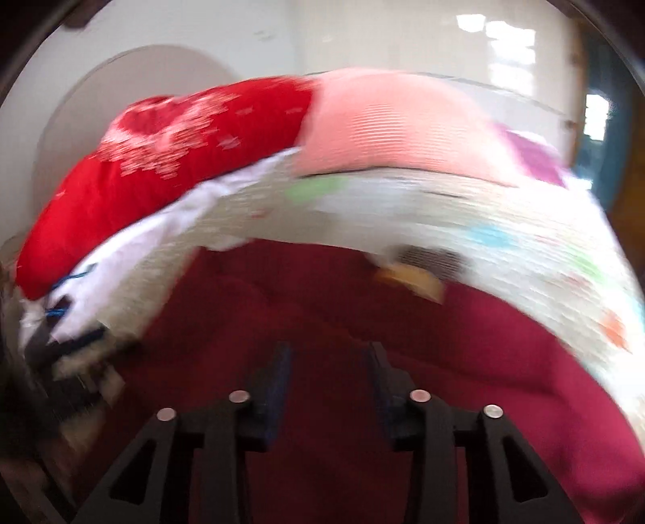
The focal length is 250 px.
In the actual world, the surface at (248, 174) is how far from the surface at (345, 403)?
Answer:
0.471 meters.
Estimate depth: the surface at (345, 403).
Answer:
0.141 meters.
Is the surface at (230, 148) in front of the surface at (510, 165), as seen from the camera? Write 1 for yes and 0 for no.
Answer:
0
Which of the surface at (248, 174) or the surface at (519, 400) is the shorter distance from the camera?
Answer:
The surface at (519, 400).
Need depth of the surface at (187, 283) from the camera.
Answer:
0.214 meters.
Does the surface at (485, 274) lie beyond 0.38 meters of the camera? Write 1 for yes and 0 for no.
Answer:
0
